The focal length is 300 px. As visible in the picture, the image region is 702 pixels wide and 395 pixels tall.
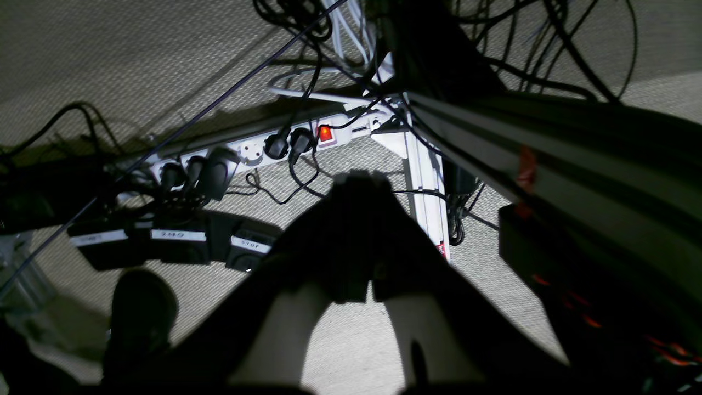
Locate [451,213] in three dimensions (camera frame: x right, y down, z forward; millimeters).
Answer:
(191, 26, 605)

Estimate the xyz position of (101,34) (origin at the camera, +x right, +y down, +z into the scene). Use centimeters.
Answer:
(-39.1, -25.3, 44.7)

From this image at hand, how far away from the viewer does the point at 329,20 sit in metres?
0.464

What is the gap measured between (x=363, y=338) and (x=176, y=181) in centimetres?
60.2

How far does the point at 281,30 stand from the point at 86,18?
287 mm

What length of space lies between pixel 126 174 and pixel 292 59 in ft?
1.031

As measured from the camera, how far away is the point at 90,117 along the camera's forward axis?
49.3 cm

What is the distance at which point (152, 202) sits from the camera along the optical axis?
50.3cm

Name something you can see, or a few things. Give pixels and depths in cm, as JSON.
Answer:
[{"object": "white power strip", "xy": [257, 148], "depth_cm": 46.7}, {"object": "white frame leg", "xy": [424, 180], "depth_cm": 57.0}]

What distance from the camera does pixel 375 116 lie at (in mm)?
492

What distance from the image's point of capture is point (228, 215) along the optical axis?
584 millimetres

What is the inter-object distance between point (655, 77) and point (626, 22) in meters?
0.152

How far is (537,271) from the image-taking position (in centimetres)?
20.4

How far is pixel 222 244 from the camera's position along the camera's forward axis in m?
0.576

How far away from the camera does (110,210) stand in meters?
0.482
